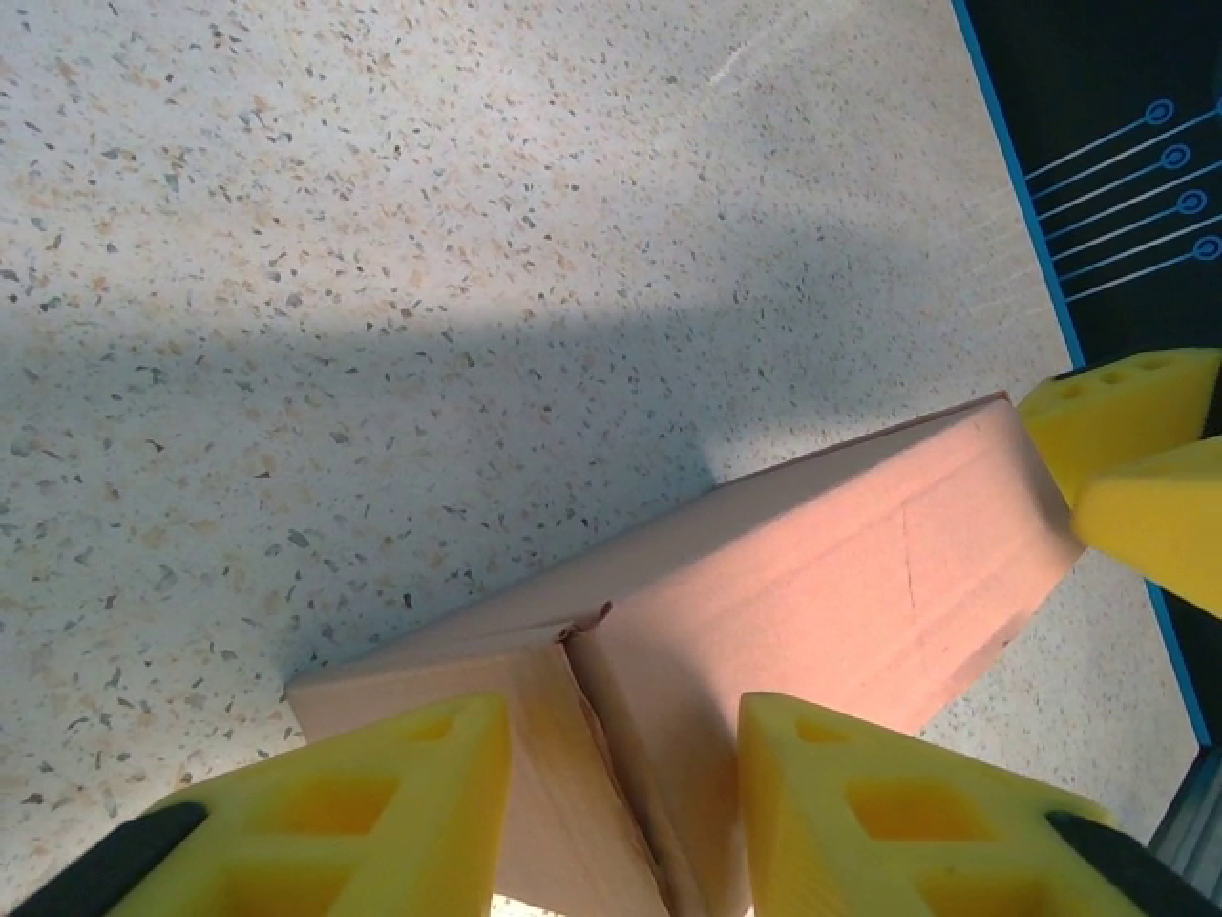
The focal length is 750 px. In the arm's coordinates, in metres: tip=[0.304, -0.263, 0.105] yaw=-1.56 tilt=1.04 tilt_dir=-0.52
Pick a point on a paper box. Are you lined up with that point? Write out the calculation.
Paper box: at (860, 577)
Spot straight below the gripper: (621, 730)
Gap right in the picture ~ 0.044 m
Gap up in the picture ~ 0.025 m
Picture right, in the arm's axes = (cos(yaw), sin(yaw)) = (cos(-1.56), sin(-1.56)) = (0.011, -1.000)
Picture up, in the arm's axes = (-sin(yaw), cos(yaw)) = (1.000, 0.011)
Move = gap right * picture right + gap up * picture up = 0.044 * (0.011, -1.000) + 0.025 * (1.000, 0.011) = (0.025, -0.044) m
Goal = tip + move = (0.304, -0.263) + (0.025, -0.044) = (0.329, -0.307) m
Length of the move = sqrt(0.025**2 + (-0.044)**2) = 0.051 m
Lined up (within 0.02 m)? 0.051 >= 0.02, so no
